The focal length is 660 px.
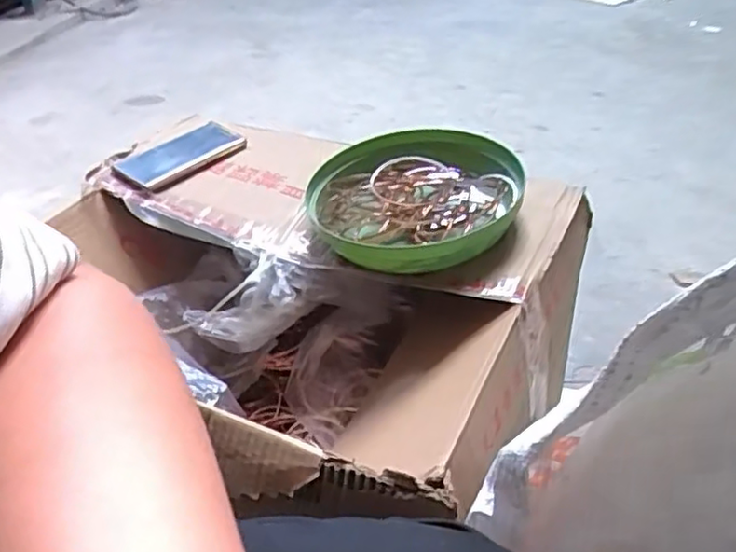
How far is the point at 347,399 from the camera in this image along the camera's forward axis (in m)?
0.77

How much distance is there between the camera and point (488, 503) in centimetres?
43.3

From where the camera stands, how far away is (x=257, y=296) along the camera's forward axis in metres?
0.72

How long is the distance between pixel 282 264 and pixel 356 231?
0.290ft

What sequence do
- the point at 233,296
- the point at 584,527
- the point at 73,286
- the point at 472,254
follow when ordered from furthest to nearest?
the point at 233,296 → the point at 472,254 → the point at 584,527 → the point at 73,286

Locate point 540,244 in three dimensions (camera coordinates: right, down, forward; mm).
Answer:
(177, -32, 681)

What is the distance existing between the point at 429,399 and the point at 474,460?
0.09 metres

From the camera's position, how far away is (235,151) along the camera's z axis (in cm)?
87.1

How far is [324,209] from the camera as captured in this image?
0.76 m

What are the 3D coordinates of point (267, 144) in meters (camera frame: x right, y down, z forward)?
(-0.133, -0.175, 0.881)

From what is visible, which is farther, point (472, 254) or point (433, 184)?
point (433, 184)

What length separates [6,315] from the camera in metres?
0.23

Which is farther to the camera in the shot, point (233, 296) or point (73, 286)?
point (233, 296)

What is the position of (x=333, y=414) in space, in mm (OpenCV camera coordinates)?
(-40, 157, 754)

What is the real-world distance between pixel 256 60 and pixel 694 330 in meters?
2.60

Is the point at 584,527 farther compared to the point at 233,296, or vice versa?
the point at 233,296

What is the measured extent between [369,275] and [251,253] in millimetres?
137

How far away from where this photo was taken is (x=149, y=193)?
791mm

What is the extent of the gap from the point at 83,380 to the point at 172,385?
0.03 metres

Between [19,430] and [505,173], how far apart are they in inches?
23.76

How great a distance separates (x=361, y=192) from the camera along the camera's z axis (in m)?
0.74

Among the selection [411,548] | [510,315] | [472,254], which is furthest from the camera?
[472,254]

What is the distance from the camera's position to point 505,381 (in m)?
0.57
